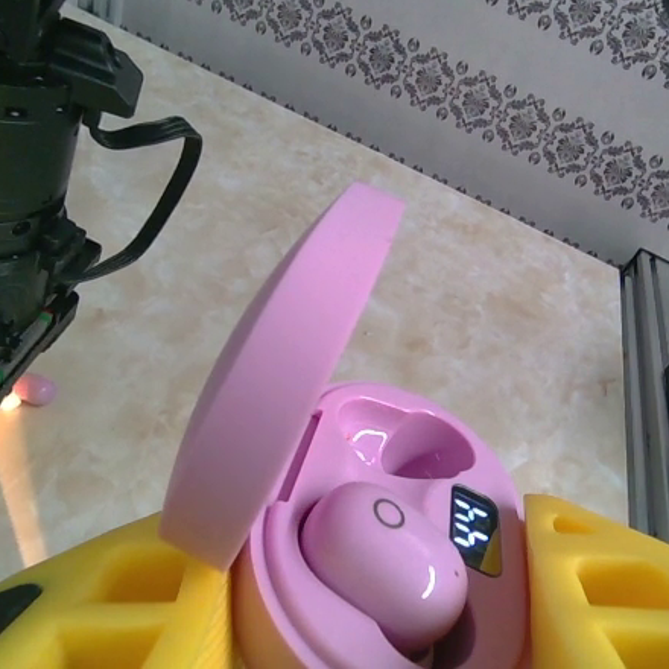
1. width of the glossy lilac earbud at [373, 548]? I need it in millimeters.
14 millimeters.
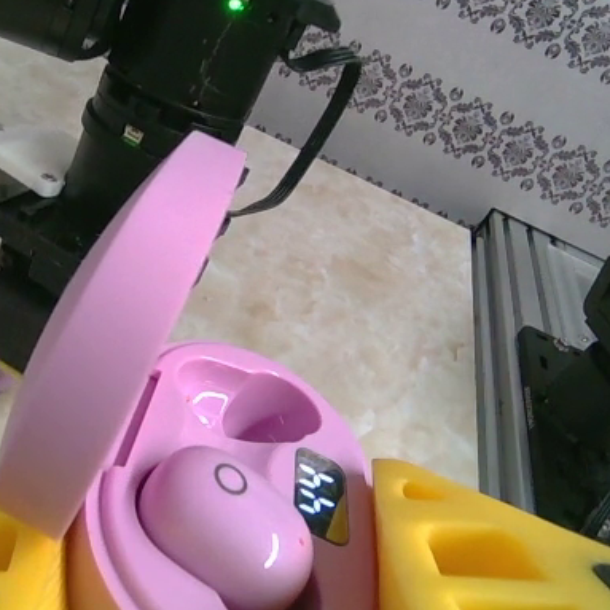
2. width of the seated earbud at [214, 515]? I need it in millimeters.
15 millimeters.
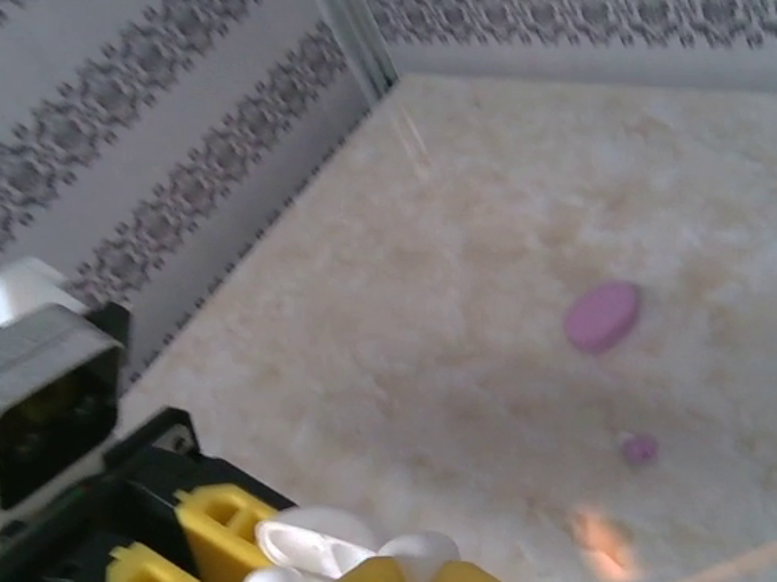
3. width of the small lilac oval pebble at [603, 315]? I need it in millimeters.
43 millimeters.
